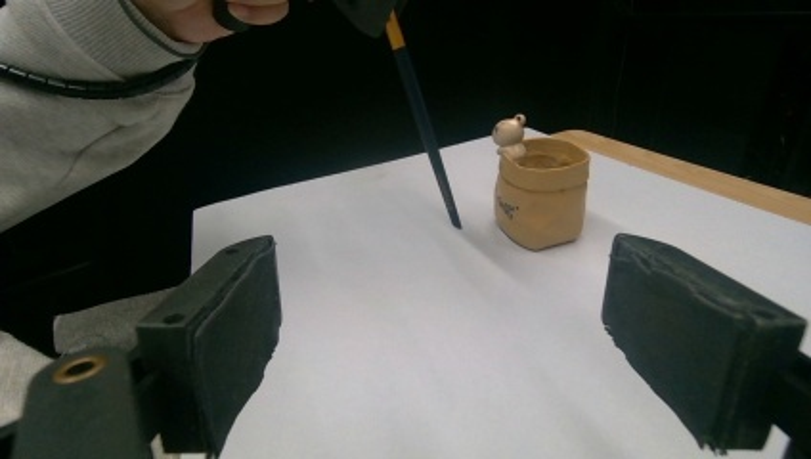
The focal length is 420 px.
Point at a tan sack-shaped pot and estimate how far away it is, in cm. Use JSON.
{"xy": [540, 192], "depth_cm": 33.3}
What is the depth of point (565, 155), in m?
0.372
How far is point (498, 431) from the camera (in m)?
0.220
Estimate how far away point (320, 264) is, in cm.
37.8
